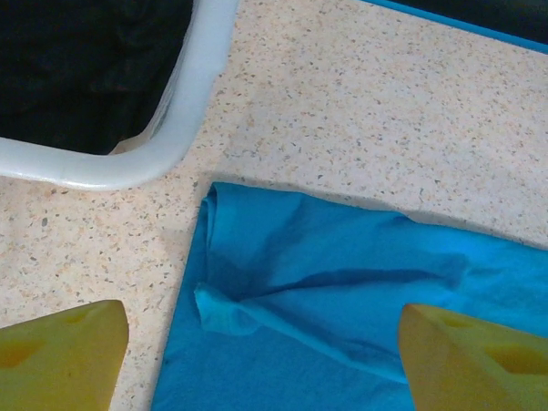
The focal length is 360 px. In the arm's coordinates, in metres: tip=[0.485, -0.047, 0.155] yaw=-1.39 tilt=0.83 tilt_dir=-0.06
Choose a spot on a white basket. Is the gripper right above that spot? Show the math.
White basket: pixel (177, 121)
Going straight down, the gripper lands at: (211, 317)
Gap right in the image ≈ -0.026 m
Gap up in the image ≈ 0.074 m
Image right, in the arm's axes = (cos(yaw), sin(yaw)) = (cos(-1.39), sin(-1.39)) = (0.180, -0.984)
Image up, in the arm's axes = (-sin(yaw), cos(yaw)) = (0.984, 0.180)
Move = gap right × image right + gap up × image up = -0.026 × (0.180, -0.984) + 0.074 × (0.984, 0.180) = (0.068, 0.039) m
Target = tip + move = (0.485, -0.047) + (0.068, 0.039) = (0.553, -0.008) m
Distance to move = √(0.068² + 0.039²) = 0.078 m
Lined up (within 0.02 m)? 0.078 ≥ 0.02, so no
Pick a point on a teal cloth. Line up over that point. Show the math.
Teal cloth: pixel (298, 283)
Going straight down, the gripper lands at: (211, 317)
Gap right in the image ≈ 0.058 m
Gap up in the image ≈ 0.022 m
Image right, in the arm's axes = (cos(yaw), sin(yaw)) = (cos(-1.39), sin(-1.39)) = (0.180, -0.984)
Image up, in the arm's axes = (-sin(yaw), cos(yaw)) = (0.984, 0.180)
Move = gap right × image right + gap up × image up = 0.058 × (0.180, -0.984) + 0.022 × (0.984, 0.180) = (0.032, -0.053) m
Target = tip + move = (0.485, -0.047) + (0.032, -0.053) = (0.517, -0.100) m
Distance to move = √(0.032² + (-0.053)²) = 0.062 m
Already lined up (within 0.02 m)? 0.062 ≥ 0.02, so no
